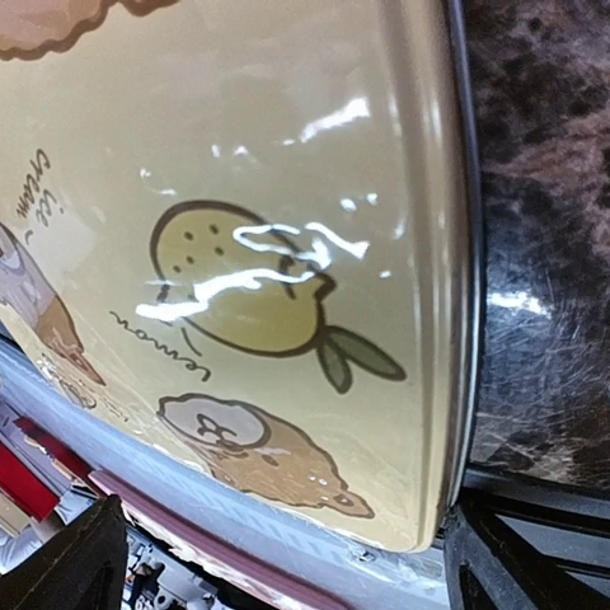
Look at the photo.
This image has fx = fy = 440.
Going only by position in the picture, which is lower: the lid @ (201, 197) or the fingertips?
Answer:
The fingertips.
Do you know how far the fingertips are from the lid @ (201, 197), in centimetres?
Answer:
7.7 centimetres.
